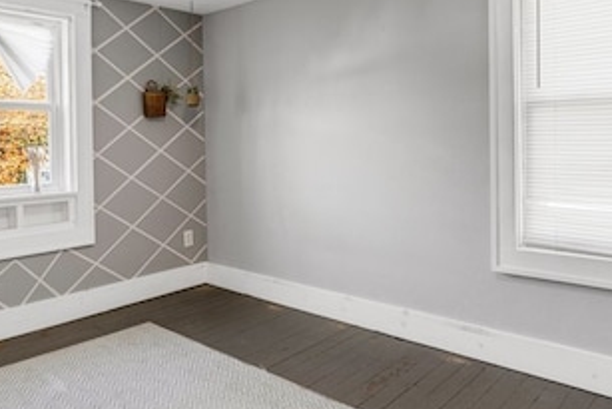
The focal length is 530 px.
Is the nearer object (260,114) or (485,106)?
(485,106)

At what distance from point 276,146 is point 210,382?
1741 mm

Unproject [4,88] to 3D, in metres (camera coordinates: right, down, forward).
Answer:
(-1.91, -0.73, 3.05)

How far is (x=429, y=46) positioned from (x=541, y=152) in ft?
2.66

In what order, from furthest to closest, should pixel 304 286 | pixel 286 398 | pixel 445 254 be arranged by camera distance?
pixel 304 286, pixel 445 254, pixel 286 398

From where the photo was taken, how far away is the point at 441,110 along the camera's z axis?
2981mm

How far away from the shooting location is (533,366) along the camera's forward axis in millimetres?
2856

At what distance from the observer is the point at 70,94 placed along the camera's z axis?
130 inches

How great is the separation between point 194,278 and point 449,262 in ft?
6.91

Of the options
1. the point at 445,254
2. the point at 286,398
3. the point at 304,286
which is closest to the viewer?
the point at 286,398

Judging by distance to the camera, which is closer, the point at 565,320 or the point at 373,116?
the point at 565,320

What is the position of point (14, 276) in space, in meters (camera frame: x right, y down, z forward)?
(-1.82, 0.44, 3.15)

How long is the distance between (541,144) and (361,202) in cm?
109

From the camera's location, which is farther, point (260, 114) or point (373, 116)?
point (260, 114)

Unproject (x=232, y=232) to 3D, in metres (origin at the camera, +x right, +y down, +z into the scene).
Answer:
(-0.61, 0.20, 4.22)

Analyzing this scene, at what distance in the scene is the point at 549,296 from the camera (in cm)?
278

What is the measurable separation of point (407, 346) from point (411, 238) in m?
0.60

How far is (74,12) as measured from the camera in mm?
3239

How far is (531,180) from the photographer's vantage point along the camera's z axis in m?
2.77

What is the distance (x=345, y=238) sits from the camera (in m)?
3.52

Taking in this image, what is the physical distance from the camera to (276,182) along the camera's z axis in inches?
152

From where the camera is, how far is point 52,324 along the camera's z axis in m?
3.35

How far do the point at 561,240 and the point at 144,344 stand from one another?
2278 millimetres
